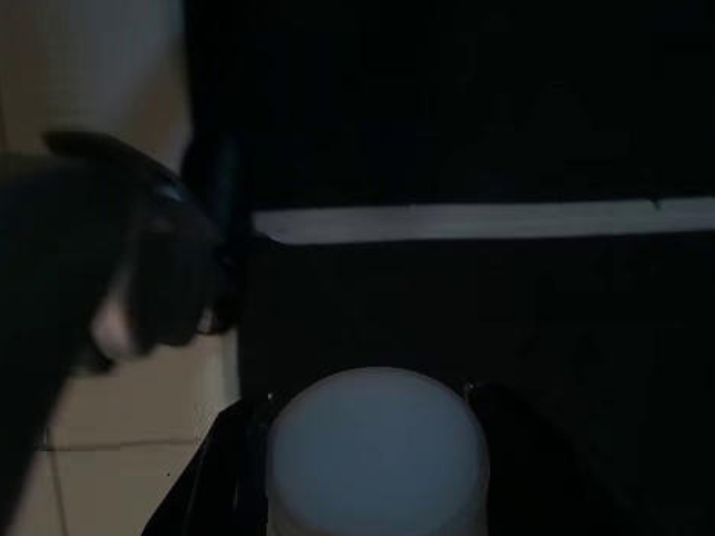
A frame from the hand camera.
### I'm wondering how far the spot at pixel (393, 516) is from the spot at pixel (293, 221).
A. 30.4cm
B. 18.4cm
C. 11.1cm
D. 50.3cm
D

### The spot at pixel (393, 516) and the spot at pixel (144, 310): which is further from the camera?
A. the spot at pixel (144, 310)
B. the spot at pixel (393, 516)
A

### Which has the larger distance to the camera, the spot at pixel (395, 410) or the spot at pixel (262, 179)?
A. the spot at pixel (262, 179)
B. the spot at pixel (395, 410)
A

### From where the camera stands, is the spot at pixel (114, 348) or the spot at pixel (278, 299) closer?
A. the spot at pixel (114, 348)
B. the spot at pixel (278, 299)
A

### How far do you reckon the spot at pixel (114, 348) is from the spot at pixel (278, 299)?
A. 63.7cm
B. 239.5cm
C. 123.5cm
D. 32.9cm
D

### Depth to the spot at pixel (293, 221), please.
A. 105.4cm
B. 57.3cm
B

